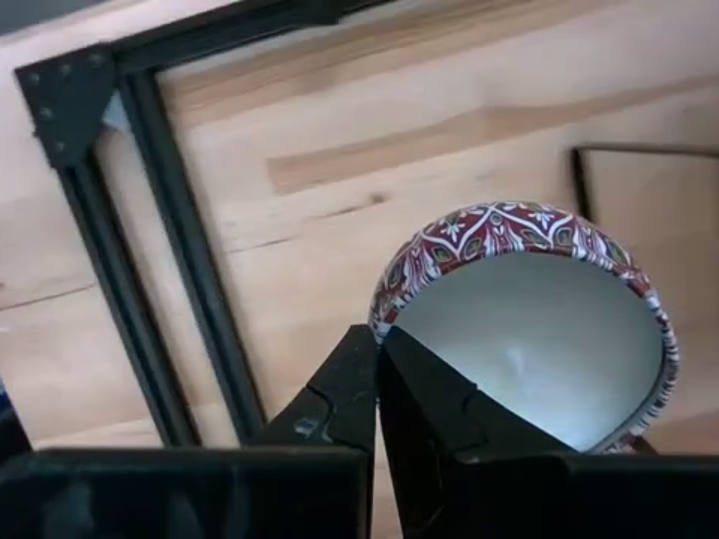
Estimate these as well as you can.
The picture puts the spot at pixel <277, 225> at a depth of thirty-two centimetres.
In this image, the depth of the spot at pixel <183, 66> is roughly twenty-nine centimetres.
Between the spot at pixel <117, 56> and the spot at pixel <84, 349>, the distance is twenty centimetres.
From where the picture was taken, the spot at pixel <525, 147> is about thirty-one centimetres away.
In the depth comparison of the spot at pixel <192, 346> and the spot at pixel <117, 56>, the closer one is the spot at pixel <117, 56>.
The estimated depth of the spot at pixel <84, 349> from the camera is thirty-four centimetres.
